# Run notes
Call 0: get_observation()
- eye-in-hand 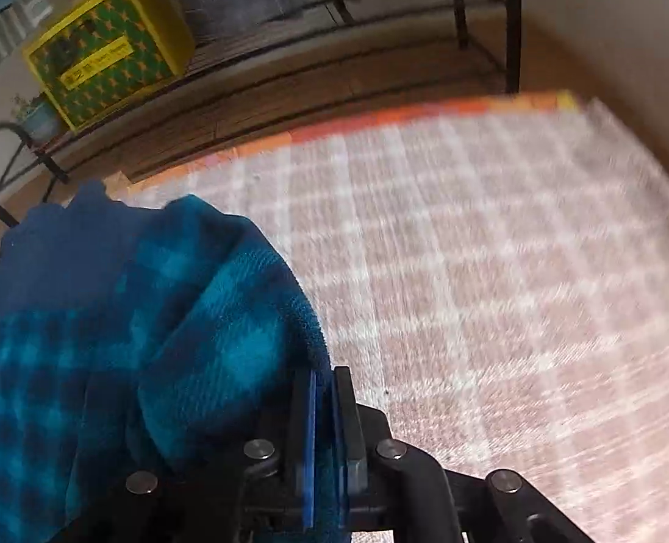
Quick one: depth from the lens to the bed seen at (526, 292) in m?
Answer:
The camera is 0.213 m from the bed seen at (526, 292).
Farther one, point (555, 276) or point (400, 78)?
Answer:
Point (400, 78) sits farther back.
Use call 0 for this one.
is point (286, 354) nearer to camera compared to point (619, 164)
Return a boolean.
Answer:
True
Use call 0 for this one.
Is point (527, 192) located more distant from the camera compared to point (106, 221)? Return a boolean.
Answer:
False
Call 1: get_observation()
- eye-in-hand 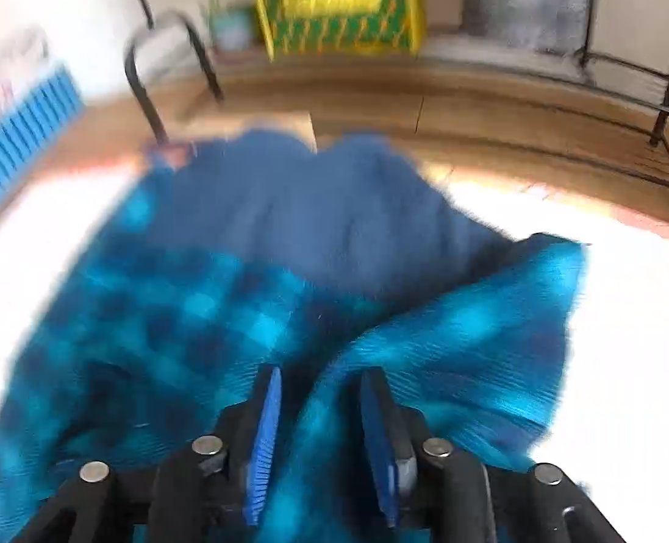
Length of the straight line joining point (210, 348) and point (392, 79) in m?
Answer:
Roughly 1.025 m.
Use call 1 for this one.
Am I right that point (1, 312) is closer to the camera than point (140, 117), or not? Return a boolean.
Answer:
True
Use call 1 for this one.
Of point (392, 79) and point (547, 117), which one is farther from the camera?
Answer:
It's point (392, 79).
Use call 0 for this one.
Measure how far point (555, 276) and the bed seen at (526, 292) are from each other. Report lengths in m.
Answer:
0.025 m
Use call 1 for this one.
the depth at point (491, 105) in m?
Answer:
0.884 m from the camera.
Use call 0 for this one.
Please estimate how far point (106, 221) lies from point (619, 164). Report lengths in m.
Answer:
0.466 m
